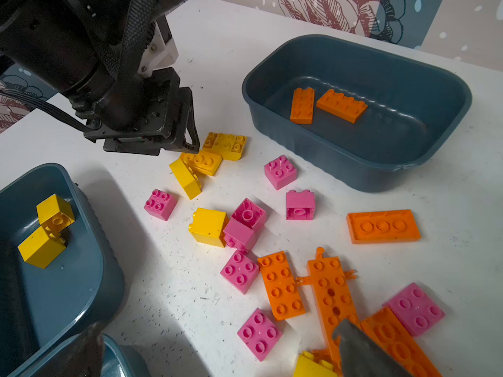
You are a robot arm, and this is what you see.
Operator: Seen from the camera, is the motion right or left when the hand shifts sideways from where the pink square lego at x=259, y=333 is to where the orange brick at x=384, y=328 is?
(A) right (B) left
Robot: (A) right
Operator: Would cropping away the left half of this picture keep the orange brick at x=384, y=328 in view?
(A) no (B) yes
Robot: (B) yes
